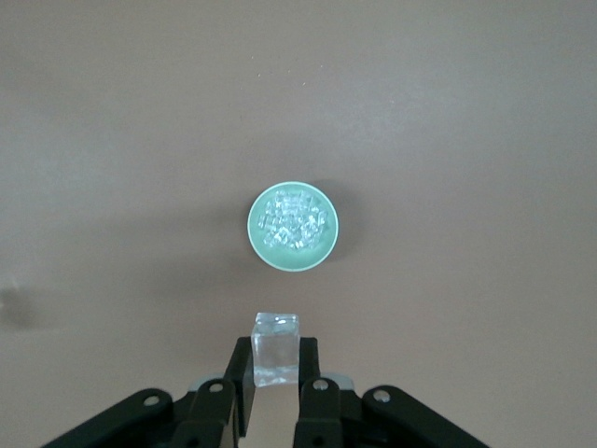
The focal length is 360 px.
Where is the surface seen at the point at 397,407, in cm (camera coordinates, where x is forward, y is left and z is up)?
(10.3, -2.8, -5.2)

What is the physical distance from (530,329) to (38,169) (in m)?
0.86

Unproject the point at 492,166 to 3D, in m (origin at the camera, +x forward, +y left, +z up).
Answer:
(0.551, -0.295, 0.090)

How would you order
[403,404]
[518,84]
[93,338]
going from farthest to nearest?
[93,338], [518,84], [403,404]

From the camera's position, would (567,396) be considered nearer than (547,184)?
No

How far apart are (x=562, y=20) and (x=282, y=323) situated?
2.004 ft

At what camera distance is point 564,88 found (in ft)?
1.72

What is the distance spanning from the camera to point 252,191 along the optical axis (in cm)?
58.1

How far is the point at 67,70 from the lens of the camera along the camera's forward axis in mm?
562

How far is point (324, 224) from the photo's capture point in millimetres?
566

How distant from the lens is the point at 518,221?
56.4cm

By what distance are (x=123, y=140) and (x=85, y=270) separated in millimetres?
239

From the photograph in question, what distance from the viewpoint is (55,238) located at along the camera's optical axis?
0.62 m

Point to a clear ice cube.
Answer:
(276, 347)

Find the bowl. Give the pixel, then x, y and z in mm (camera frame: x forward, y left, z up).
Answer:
(322, 253), at (568, -34, -44)

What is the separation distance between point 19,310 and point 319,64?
2.224 feet

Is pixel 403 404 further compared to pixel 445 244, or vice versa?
pixel 445 244

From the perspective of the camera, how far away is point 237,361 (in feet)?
0.45

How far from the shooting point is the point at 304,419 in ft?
0.32
